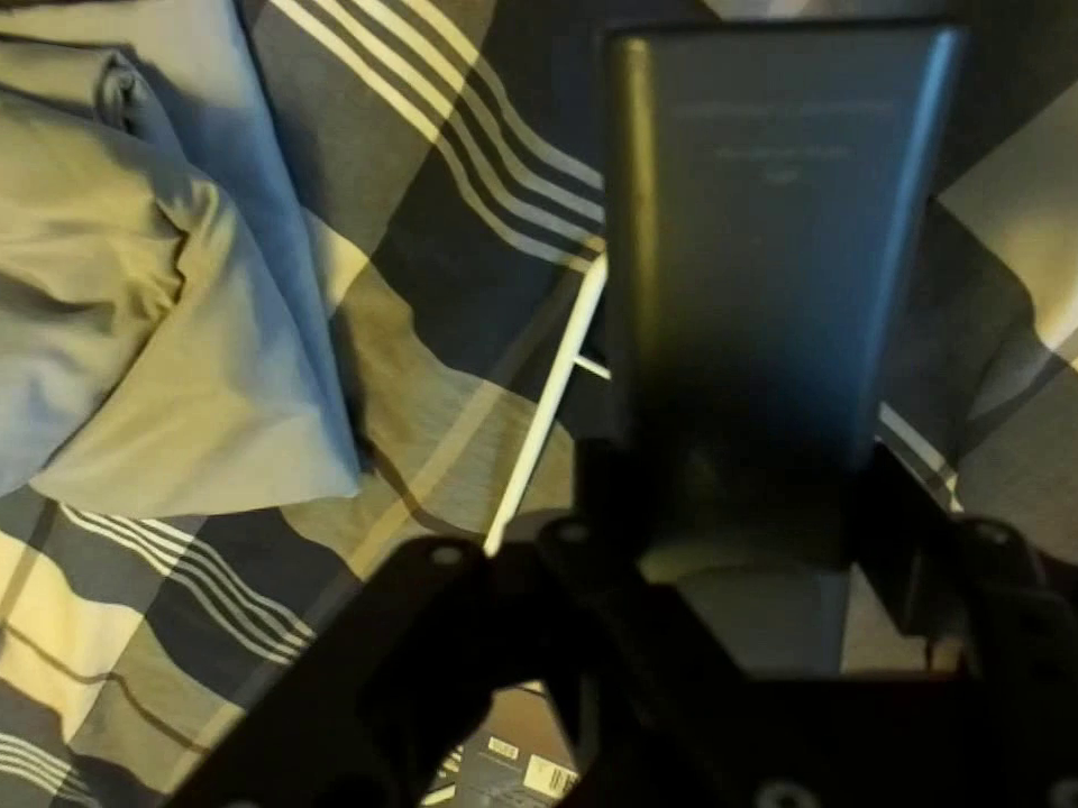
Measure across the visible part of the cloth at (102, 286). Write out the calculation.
Actual size ~ 18.6 cm
Edges: (102, 49), (102, 511)
Apparent size = 511 - 49 = 462 px
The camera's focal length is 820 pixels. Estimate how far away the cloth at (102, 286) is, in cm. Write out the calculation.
Distance from the camera = focal length * actual size / apparent size = 820 * 18.6 / 462 = 33.0 cm
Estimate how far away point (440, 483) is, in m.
0.355
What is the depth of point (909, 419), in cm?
28.1
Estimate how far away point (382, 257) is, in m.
0.313
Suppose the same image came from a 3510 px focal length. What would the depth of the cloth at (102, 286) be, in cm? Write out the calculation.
Distance from the camera = focal length * actual size / apparent size = 3510 * 18.6 / 462 = 141.3 cm
